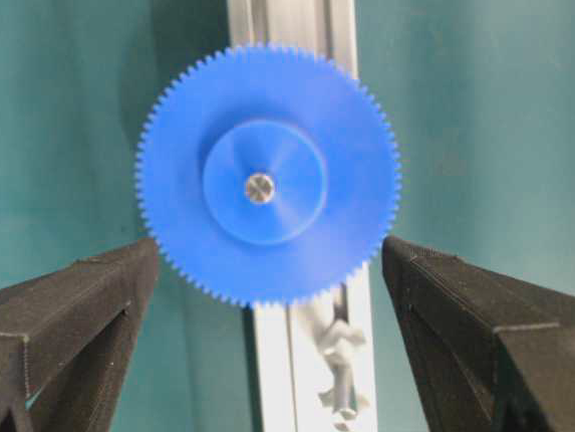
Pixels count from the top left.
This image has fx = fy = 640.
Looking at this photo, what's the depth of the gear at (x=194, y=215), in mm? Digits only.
305

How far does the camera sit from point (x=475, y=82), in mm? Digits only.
341

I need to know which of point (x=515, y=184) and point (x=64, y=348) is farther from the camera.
point (x=515, y=184)

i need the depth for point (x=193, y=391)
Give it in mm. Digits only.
385

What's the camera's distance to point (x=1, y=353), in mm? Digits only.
92

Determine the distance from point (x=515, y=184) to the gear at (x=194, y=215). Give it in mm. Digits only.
175

